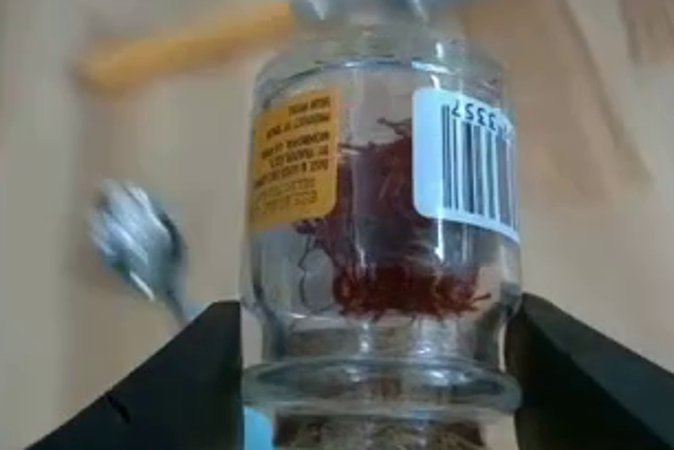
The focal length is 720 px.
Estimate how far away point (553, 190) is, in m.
0.247
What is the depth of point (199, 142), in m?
0.287
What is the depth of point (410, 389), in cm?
8.5
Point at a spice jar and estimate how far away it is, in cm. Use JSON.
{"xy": [379, 276], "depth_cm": 8.7}
